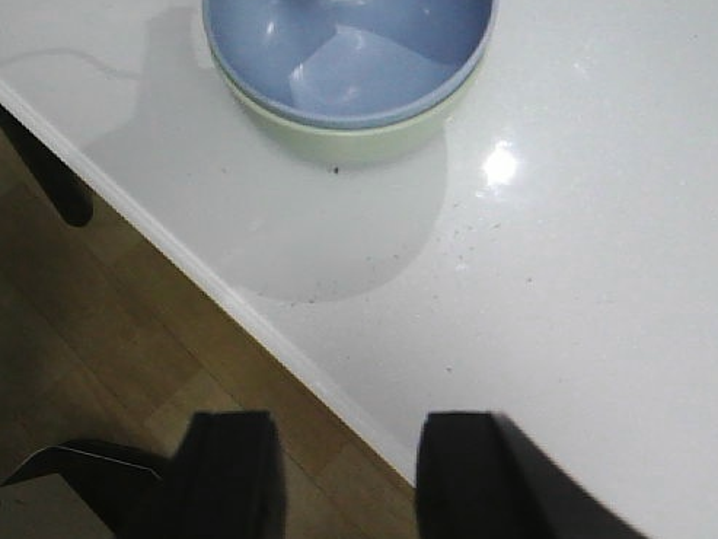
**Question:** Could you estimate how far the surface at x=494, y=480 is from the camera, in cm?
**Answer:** The camera is 9.2 cm from the surface at x=494, y=480.

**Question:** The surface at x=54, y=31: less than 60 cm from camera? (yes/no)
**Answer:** yes

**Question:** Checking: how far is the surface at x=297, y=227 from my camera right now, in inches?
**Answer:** That's 14.2 in.

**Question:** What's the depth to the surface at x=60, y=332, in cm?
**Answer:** It's 115.8 cm away.

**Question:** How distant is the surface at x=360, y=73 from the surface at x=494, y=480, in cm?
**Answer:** About 32.8 cm.

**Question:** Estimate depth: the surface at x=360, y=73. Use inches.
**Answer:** Roughly 15.4 in from the viewpoint.

